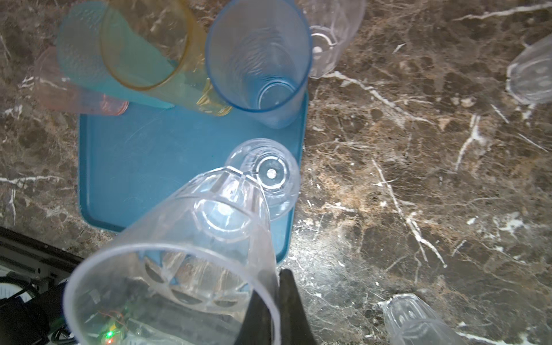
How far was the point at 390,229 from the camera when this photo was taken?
27.7 cm

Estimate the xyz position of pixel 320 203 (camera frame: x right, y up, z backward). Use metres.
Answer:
(0.067, -0.046, -0.290)

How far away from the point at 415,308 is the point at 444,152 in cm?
20.8

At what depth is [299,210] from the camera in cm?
29.6

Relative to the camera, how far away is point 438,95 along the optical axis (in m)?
0.254

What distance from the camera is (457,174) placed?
0.258 metres

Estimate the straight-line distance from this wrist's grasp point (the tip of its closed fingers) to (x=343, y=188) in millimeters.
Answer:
214

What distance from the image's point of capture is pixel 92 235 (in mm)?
361

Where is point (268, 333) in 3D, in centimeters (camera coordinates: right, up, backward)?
(-0.2, -4.8, -6.1)

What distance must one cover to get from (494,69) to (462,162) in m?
0.114

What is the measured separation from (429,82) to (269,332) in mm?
322

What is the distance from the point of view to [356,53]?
10.43 inches

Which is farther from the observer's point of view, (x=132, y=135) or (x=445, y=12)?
(x=132, y=135)

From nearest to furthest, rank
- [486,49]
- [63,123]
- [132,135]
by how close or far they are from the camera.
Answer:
1. [486,49]
2. [132,135]
3. [63,123]

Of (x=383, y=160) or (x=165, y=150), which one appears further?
(x=165, y=150)

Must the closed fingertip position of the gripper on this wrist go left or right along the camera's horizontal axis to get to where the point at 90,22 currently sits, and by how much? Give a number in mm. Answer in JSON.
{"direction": "left", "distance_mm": 198}

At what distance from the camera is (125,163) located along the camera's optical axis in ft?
1.081

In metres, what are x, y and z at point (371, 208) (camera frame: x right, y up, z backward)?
(0.137, -0.051, -0.278)

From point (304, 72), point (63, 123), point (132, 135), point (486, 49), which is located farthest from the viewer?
point (63, 123)

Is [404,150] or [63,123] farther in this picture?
[63,123]

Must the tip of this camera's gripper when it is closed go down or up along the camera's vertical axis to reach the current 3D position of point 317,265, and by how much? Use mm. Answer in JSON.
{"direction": "down", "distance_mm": 86}

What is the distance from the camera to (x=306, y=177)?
290 millimetres

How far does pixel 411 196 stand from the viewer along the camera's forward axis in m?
0.269

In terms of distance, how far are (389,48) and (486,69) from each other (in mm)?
119

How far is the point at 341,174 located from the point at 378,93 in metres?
0.114

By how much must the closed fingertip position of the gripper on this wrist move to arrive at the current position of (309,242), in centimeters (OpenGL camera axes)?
(5.2, -5.2, -20.2)

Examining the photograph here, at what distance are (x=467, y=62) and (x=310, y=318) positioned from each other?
1.320 feet
